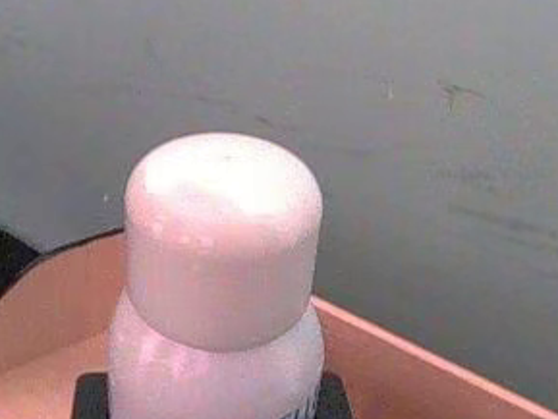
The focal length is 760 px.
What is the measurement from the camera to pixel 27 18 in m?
0.600

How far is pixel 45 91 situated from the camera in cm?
61.1

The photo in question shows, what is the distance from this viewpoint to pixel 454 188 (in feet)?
1.320

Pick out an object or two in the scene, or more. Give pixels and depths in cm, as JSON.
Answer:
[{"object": "facial cleanser", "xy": [215, 375], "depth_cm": 12.6}]

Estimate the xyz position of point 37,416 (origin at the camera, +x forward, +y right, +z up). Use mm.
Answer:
(336, -108, -93)

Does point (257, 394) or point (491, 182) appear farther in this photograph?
point (491, 182)

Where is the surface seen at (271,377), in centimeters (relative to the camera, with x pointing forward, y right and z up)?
(12.9, -0.2, -2.8)

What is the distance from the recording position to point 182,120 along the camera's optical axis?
0.515m

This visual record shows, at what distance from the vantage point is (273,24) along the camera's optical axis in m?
0.447

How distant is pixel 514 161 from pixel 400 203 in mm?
68

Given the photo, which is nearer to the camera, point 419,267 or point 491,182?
point 491,182

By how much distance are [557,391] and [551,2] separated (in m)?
0.187

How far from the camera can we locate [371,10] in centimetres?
40.4

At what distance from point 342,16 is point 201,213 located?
12.65 inches

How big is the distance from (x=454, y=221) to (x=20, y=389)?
232mm

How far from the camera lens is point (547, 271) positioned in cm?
38.4

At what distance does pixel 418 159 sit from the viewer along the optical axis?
411mm

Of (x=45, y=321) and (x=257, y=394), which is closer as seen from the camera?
(x=257, y=394)
